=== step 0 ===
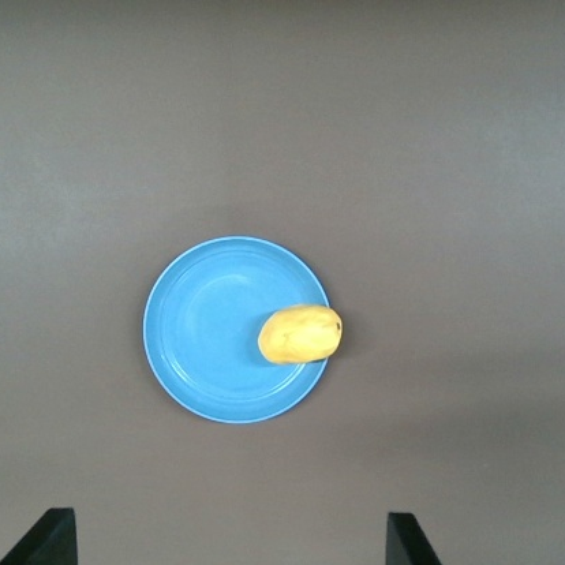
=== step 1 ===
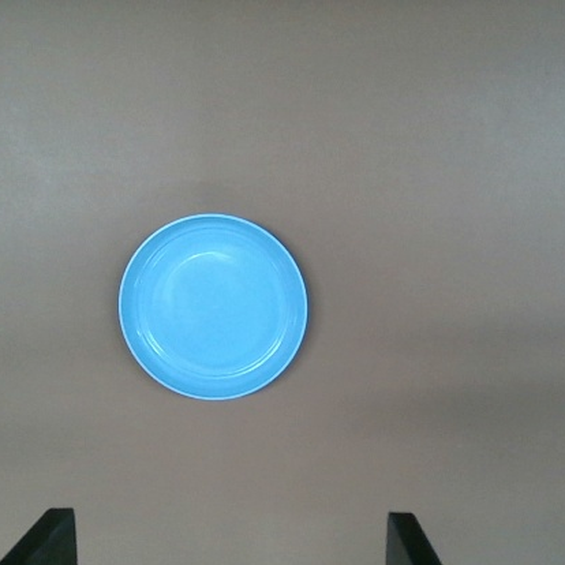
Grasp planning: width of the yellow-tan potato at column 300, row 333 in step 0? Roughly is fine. 6 cm
